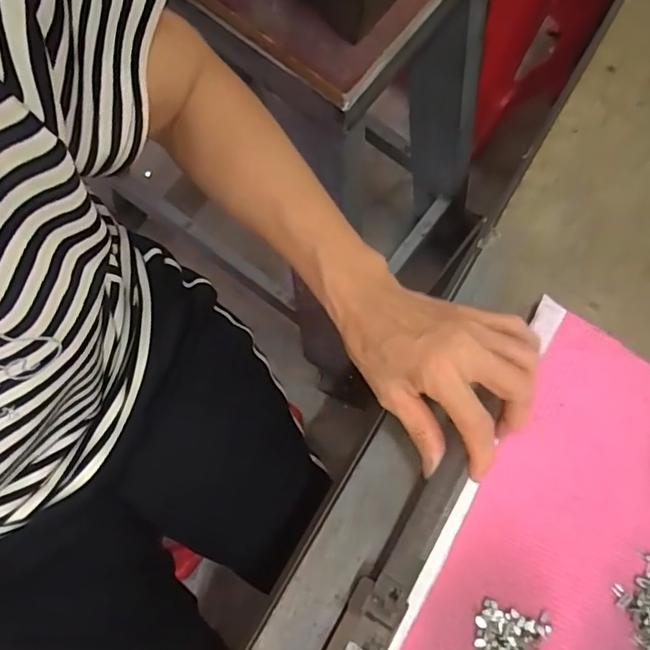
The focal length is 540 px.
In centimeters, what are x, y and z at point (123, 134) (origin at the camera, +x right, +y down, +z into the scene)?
(-10.6, -10.0, 29.4)

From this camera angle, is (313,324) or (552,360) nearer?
(552,360)

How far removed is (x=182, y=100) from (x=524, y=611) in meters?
0.40

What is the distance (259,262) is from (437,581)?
2.266ft

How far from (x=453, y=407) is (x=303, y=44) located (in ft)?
1.14

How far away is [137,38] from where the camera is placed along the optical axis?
28.6 centimetres

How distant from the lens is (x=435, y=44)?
704 mm

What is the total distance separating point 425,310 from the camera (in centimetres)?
33.6

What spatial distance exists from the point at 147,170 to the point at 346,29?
0.78 m

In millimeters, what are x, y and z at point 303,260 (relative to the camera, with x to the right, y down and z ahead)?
(-13, -40, 353)

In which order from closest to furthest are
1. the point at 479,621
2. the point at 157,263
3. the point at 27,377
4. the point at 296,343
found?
the point at 27,377, the point at 479,621, the point at 157,263, the point at 296,343

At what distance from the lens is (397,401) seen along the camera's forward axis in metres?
0.33

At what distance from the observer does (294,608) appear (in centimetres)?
33.7

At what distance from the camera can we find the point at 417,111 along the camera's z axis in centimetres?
89.5

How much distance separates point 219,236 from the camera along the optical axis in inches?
38.07

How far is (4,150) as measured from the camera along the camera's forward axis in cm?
21.4

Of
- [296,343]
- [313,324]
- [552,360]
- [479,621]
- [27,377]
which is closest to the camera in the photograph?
[27,377]

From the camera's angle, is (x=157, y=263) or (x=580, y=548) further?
(x=157, y=263)

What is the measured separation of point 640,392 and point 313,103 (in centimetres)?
38.3

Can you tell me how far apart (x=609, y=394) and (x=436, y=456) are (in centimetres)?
14.4

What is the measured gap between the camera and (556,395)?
37.1 centimetres

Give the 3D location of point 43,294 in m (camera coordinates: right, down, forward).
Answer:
(-0.132, -0.013, 0.259)
